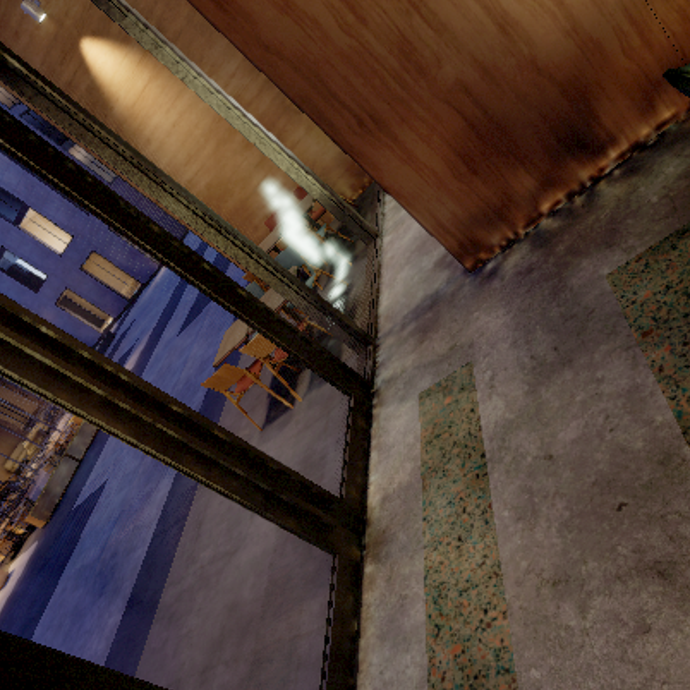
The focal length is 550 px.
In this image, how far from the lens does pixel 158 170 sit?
4.22 m

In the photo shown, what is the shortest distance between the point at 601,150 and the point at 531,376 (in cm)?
176

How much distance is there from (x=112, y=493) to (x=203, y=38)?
8.56 m

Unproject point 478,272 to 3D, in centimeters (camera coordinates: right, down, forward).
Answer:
(108, -59, 451)

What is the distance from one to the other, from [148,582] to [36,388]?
17.6 ft

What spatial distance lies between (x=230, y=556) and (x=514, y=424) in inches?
118

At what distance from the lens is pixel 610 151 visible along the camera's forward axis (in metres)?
3.87

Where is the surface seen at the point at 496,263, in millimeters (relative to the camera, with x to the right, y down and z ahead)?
(1199, -636, 4369)

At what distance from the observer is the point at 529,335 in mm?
3562

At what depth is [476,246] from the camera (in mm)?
4419

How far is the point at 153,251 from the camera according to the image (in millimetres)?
3747

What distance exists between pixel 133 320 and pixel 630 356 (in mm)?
29515

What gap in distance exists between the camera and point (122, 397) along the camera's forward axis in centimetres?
282

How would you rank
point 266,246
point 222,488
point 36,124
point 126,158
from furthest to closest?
1. point 36,124
2. point 266,246
3. point 126,158
4. point 222,488

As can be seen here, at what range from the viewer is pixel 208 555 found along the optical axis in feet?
17.2

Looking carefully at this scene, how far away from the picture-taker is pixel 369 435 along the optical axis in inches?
170

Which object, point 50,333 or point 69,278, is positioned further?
point 69,278

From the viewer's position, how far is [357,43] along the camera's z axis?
140 inches

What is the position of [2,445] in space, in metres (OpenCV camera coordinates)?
(-16.64, 4.92, 26.45)

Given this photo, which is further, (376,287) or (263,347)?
(376,287)

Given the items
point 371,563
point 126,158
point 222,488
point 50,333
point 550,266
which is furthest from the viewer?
point 126,158

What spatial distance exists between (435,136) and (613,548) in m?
2.85

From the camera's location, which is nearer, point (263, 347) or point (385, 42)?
point (385, 42)
